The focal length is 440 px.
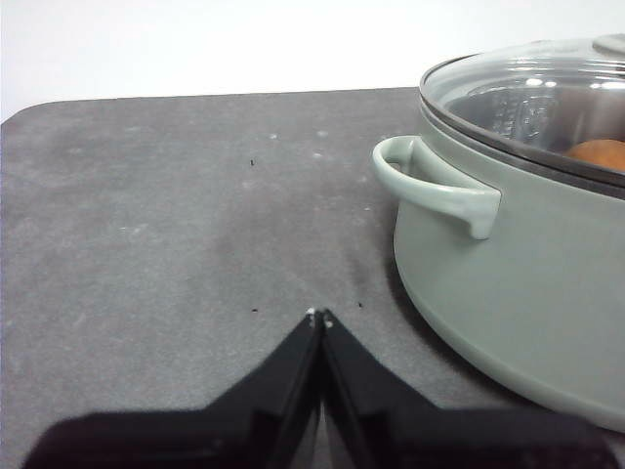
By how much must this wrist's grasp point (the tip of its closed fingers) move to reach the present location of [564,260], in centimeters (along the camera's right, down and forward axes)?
(10.0, -1.7, 4.9)

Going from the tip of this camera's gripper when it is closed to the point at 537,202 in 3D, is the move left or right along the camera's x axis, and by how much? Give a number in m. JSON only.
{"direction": "right", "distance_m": 0.089}

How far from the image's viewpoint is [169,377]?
10.18 inches

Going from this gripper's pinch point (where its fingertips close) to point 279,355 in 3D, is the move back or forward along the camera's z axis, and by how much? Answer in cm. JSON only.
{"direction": "back", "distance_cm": 3.3}

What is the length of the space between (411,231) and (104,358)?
201 mm

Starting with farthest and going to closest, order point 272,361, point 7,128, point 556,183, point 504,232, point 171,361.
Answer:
point 7,128 → point 171,361 → point 504,232 → point 556,183 → point 272,361

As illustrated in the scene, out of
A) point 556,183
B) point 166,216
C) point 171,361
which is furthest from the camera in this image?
point 166,216

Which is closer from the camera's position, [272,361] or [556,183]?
[272,361]

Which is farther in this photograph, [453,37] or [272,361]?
[453,37]

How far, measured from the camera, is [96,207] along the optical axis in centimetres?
42.2

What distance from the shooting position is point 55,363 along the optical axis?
267 mm

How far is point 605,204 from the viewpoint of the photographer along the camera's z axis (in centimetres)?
16.4

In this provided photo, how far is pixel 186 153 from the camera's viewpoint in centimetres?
52.6

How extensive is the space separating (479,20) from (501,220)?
2.122 ft

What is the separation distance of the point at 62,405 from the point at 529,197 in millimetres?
259

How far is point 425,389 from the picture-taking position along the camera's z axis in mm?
250

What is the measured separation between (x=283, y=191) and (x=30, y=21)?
505 mm

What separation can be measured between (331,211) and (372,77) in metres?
0.42

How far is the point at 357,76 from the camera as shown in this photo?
2.431ft

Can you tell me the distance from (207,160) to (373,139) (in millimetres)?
205

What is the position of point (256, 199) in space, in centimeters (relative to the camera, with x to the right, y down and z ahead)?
(-6.2, -3.5, 43.3)

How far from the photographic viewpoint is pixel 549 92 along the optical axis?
0.32m

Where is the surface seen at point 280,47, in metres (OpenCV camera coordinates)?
(-0.062, -0.296, 0.702)

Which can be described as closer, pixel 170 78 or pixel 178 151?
pixel 178 151

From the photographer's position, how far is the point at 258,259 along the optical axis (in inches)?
13.85

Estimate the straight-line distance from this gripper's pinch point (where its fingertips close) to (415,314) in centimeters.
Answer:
18.1

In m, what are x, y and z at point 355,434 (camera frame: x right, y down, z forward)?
(0.006, 0.034, 0.077)
